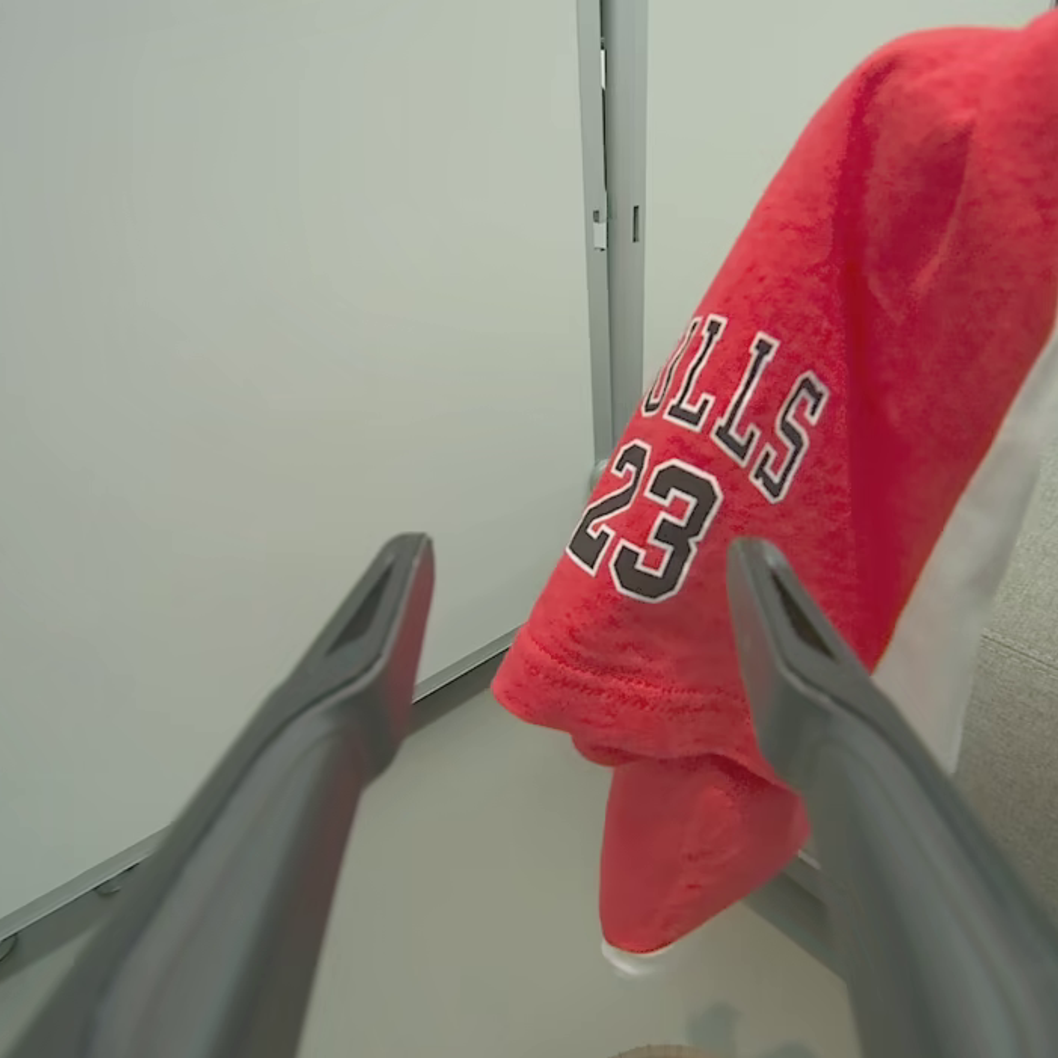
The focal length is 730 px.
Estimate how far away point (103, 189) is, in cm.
43.8
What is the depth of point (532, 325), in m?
0.699
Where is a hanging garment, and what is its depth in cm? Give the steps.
Position in the image: (844, 301)
Opposite edges: (669, 358), (1015, 537)
Size in the image = √((1015 - 669)² + (537 - 358)²) = 390 px
Actual size ≈ 7.7 cm
Depth = focal length · actual size / size in the image = 730 · 7.7 / 390 = 14.4 cm
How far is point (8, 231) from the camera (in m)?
0.415
